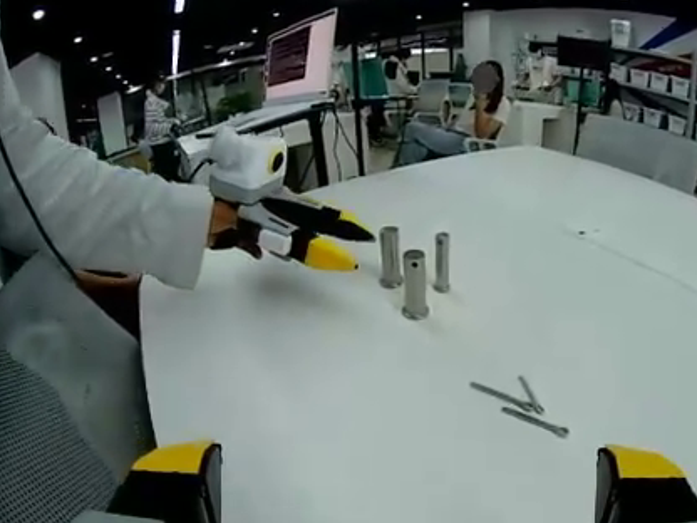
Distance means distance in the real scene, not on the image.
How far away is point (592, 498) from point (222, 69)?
6235mm

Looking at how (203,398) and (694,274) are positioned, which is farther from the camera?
(694,274)

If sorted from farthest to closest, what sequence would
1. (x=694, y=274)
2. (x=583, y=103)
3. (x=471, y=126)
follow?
(x=583, y=103), (x=471, y=126), (x=694, y=274)

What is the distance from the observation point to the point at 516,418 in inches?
8.33

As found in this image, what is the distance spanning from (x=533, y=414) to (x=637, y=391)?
0.331ft

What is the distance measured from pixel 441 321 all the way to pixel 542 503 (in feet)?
0.63

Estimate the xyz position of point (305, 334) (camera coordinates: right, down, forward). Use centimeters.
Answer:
(-4.1, 6.8, 32.9)

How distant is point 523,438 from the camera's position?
196mm

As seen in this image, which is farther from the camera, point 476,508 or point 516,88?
point 516,88

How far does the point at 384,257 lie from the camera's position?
0.38m

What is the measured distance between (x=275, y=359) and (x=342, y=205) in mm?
388

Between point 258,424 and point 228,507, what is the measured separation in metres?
0.07

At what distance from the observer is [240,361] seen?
0.30m

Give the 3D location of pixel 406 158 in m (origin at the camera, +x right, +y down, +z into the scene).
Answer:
(0.377, -0.704, 2.313)

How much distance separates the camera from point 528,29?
4.22 m

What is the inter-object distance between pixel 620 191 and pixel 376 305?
68.4 centimetres

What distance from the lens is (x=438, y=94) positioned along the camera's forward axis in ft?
10.25

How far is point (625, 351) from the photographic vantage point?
0.788 feet

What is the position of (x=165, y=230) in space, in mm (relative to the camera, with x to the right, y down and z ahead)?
(-195, -37, 340)

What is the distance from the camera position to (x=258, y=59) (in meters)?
5.07

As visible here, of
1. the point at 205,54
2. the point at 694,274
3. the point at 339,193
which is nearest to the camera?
the point at 694,274

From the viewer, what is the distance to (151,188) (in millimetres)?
334

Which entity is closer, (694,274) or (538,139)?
(694,274)
